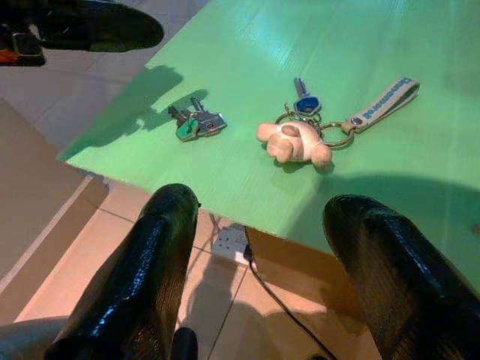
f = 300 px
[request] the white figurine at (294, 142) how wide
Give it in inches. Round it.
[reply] 1 inch
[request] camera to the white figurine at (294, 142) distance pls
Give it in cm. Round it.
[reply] 19 centimeters
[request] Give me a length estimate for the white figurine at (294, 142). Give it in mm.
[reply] 49 millimeters
